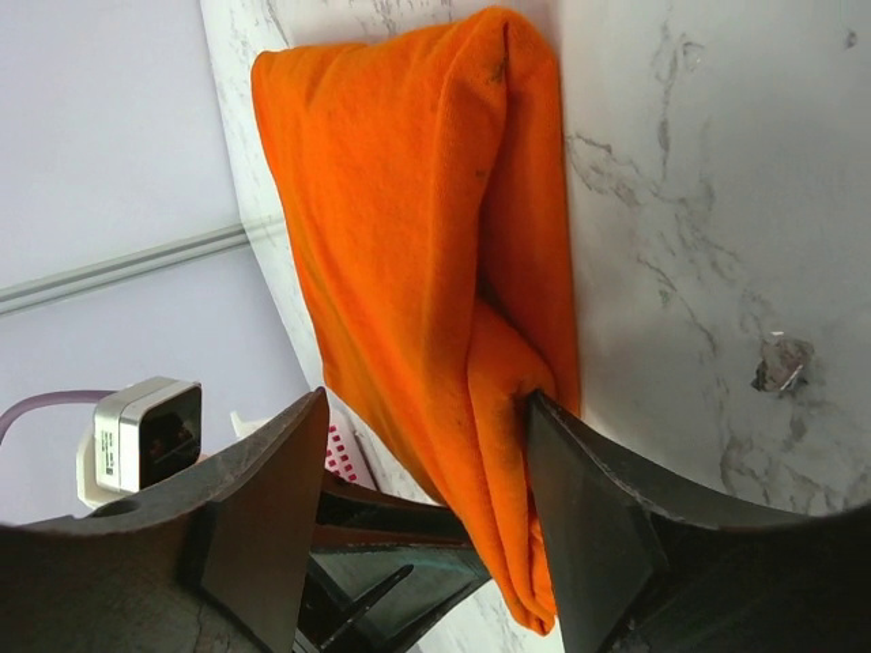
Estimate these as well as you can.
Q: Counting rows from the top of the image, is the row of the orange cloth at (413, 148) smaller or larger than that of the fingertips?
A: Smaller.
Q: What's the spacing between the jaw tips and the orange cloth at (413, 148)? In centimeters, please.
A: 7 cm.
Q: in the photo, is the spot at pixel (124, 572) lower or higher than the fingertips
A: Lower.
